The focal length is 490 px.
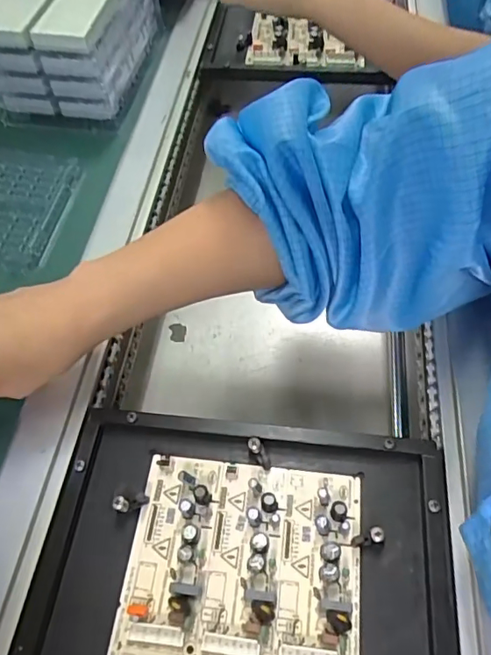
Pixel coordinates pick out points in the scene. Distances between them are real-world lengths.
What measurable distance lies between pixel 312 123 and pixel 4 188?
307mm

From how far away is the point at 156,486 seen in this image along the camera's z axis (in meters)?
0.33

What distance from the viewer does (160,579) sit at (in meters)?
0.30

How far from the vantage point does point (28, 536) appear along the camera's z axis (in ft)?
1.02

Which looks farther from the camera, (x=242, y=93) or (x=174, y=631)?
(x=242, y=93)

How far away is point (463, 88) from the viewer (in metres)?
0.22

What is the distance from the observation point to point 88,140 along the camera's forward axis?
1.693 feet

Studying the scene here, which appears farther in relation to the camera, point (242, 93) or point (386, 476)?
point (242, 93)

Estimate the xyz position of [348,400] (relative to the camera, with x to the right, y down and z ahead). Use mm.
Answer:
(95, 67, 457)

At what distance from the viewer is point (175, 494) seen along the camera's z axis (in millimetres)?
322

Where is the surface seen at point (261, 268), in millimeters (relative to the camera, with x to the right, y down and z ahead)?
(11, -40, 328)

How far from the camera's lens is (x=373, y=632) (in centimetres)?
28.0

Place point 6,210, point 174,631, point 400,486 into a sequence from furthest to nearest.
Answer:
point 6,210 > point 400,486 > point 174,631

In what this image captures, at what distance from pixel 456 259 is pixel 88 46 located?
1.226 feet

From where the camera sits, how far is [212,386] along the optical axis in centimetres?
48.3

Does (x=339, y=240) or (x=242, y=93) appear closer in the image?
(x=339, y=240)

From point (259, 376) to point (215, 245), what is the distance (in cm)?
20.1

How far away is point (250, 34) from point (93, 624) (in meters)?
0.58

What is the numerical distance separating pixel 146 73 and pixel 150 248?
0.34 m

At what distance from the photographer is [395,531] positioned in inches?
11.94

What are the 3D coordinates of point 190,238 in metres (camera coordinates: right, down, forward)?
(-0.035, -0.057, 0.311)

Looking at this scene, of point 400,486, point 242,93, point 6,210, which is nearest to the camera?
point 400,486

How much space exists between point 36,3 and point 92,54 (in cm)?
12.3
